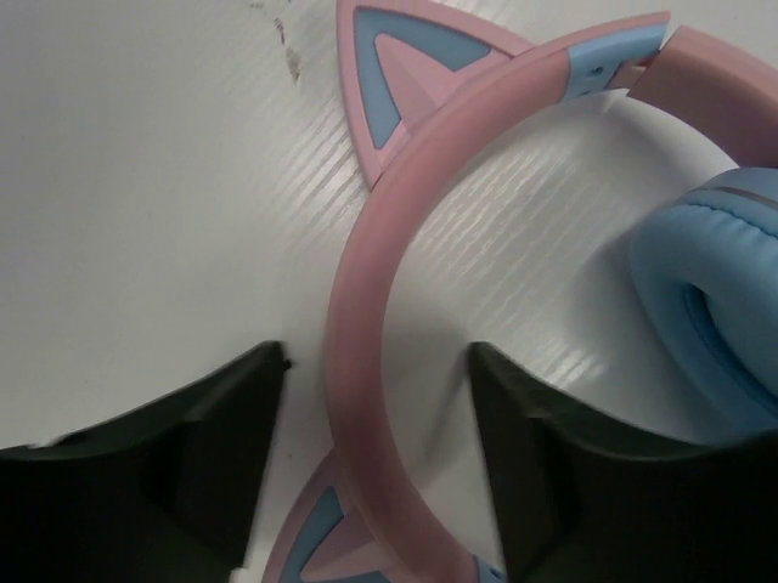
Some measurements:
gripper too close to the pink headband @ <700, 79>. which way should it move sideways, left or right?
left
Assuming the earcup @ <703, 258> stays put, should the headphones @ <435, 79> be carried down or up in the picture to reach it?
down
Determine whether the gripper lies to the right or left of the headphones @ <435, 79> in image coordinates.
left
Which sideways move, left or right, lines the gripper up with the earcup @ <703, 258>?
right
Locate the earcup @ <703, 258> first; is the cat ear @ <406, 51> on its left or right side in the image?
left
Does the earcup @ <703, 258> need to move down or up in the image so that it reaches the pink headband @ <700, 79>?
up
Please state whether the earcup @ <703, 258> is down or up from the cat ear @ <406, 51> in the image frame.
down
